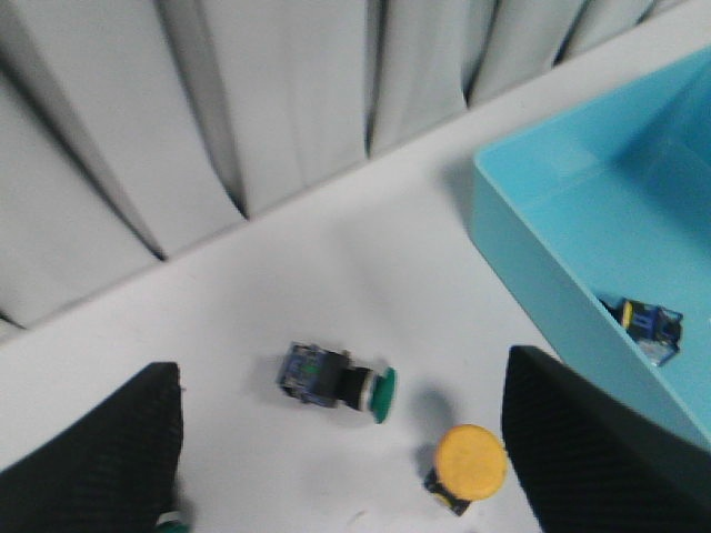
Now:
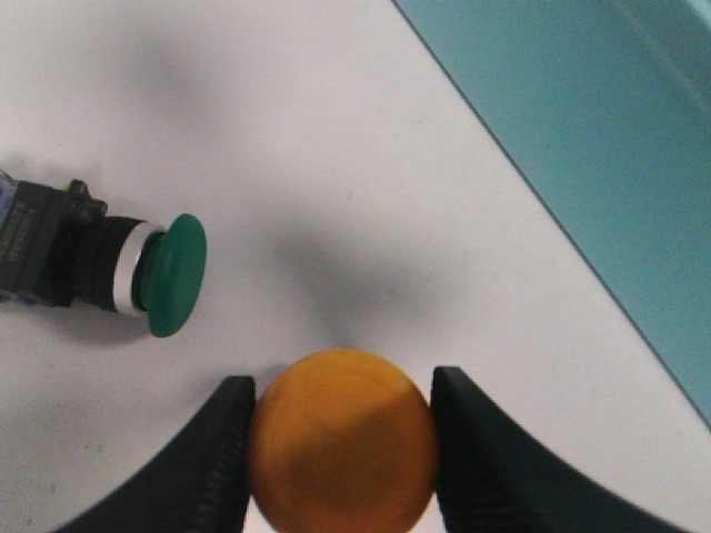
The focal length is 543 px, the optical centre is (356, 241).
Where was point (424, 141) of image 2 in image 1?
[504, 332]
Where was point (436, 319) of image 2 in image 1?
hidden
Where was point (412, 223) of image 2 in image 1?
[498, 376]
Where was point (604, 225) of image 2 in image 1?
[596, 380]
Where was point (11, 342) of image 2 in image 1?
[310, 424]
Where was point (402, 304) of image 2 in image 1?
[493, 418]
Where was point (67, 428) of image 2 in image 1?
[333, 466]
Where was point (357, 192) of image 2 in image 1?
[468, 358]
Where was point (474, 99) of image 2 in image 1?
[529, 311]
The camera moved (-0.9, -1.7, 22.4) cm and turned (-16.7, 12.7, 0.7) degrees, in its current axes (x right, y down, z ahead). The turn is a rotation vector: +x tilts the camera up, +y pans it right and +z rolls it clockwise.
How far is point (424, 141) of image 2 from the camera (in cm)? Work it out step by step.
In image 1: (504, 332)
Lens distortion: small
Corrected for the turn = (504, 332) rotated by (16.7, -12.7, -0.7) degrees = (379, 170)
Parallax in x = 379 - 424 = -45 px
Pixels from centre = 379 - 356 = 23 px
Depth = (focal length · move right - pixels from centre · move ahead) / parallax = (543 · (-0.9) - 23 · 22.4) / (-45) = (-488.7 - 515.2) / (-45) = -1003.9 / (-45) = 22.3 cm
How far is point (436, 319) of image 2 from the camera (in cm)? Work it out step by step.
In image 1: hidden, so can't triangulate
Estimated depth ≈ 20.2 cm
